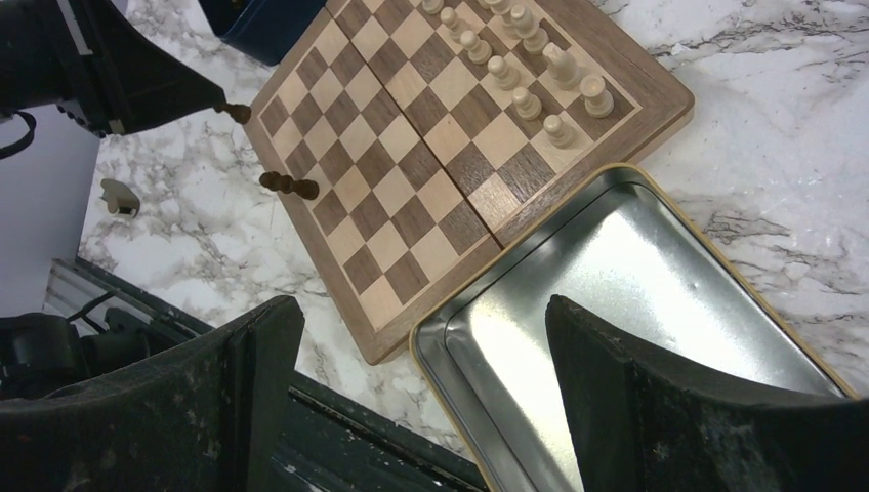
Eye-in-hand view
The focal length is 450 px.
* **left or right the dark blue box at <260, 28>:** left
* **the board at <384, 120> lateral offset from jaws:** 36 millimetres to the left
* **end effector to the dark blue box at <260, 28> axial:** 351 millimetres
* **sideways offset of the metal tray at <617, 250> from fingertips:** 122 millimetres to the right
* **the board at <384, 120> depth:** 358 millimetres
